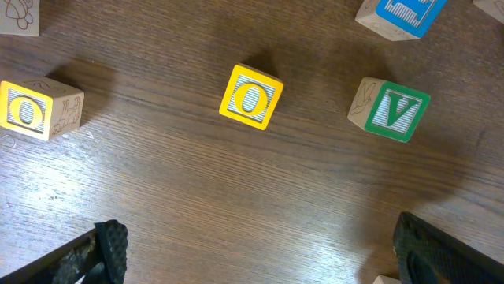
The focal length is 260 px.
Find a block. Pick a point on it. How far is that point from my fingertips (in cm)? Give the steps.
Where the fingertips would meet: at (249, 233), depth ~ 9.5 cm
Block: at (254, 89), depth ~ 14.7 cm
Ahead = object depth - fingertip depth = 14.7 - 9.5 = 5.2 cm
Right of the fingertips ~ 0.2 cm
Down from the fingertips ~ -6.4 cm
Straight-line distance = sqrt(ahead**2 + right**2 + down**2) = sqrt(5.2**2 + 0.2**2 + (-6.4)**2) = 8.2 cm
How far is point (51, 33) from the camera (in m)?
0.17
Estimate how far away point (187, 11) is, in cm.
16.3
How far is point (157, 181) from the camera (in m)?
0.20
